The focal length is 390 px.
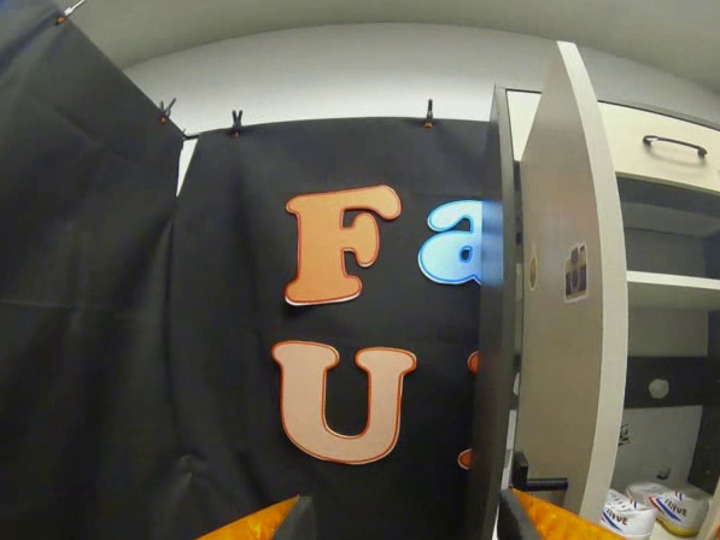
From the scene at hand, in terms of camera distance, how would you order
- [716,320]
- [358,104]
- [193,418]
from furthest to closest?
[358,104] > [193,418] > [716,320]

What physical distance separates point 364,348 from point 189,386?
1.380ft

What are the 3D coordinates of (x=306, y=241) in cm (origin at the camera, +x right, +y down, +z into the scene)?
(-11.8, -7.3, 85.2)

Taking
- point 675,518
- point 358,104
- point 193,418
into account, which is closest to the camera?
point 675,518

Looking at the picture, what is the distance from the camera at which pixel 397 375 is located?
2.480 ft

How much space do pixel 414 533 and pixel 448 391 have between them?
0.403 m

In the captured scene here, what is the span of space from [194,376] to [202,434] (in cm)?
15.3

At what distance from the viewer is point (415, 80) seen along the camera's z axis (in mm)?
1061

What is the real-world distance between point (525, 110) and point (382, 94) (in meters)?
0.702

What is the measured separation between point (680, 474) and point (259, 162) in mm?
1292

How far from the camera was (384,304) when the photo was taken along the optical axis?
0.796 meters

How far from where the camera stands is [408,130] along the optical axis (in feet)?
2.927

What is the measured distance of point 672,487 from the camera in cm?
49.3

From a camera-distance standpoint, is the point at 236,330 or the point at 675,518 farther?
the point at 236,330

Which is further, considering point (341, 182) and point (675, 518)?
point (341, 182)

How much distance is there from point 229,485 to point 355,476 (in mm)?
307

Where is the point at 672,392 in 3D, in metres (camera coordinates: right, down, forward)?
(0.633, 0.261, 0.556)

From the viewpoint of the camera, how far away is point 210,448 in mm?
751

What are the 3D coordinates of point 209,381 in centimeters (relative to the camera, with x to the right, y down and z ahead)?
(-35.7, 28.0, 81.3)

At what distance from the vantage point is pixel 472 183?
0.833 metres

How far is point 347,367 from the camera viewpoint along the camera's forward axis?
778mm

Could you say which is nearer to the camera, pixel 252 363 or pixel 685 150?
pixel 685 150

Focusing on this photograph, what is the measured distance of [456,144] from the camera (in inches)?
33.91
